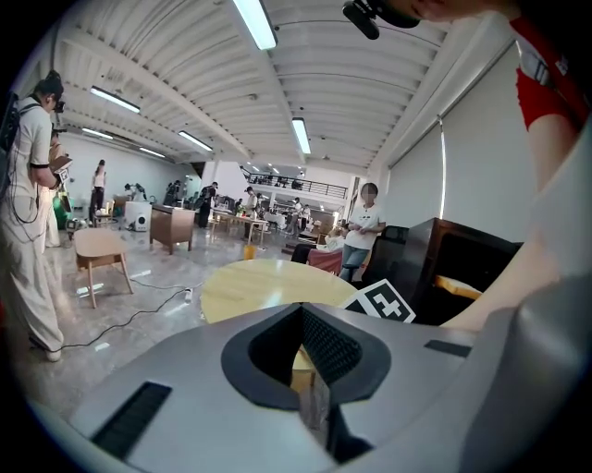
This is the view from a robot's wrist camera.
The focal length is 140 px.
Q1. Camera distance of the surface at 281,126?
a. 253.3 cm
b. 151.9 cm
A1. a. 253.3 cm

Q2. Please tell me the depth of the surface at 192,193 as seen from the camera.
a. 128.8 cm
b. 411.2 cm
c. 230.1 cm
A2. b. 411.2 cm

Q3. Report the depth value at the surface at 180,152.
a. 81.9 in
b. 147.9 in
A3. b. 147.9 in

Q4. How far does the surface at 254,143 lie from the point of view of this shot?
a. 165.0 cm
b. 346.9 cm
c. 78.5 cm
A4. b. 346.9 cm

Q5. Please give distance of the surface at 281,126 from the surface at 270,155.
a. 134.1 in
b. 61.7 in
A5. b. 61.7 in

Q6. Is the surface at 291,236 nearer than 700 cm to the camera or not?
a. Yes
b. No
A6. a. Yes

